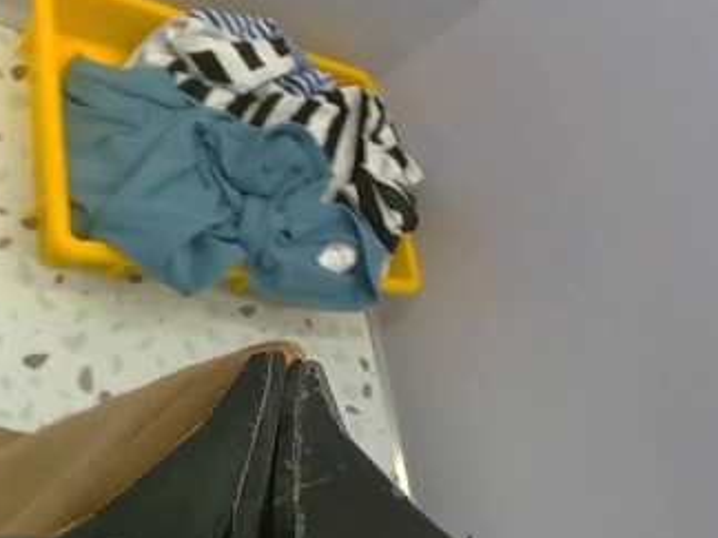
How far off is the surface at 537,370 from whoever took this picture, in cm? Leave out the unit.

77.5

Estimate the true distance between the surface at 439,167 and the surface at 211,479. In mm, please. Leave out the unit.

807

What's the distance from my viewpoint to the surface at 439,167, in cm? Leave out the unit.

88.4

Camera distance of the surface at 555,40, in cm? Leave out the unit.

80.0

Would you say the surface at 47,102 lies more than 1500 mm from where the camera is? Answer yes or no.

no

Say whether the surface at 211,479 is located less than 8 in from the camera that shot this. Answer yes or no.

yes

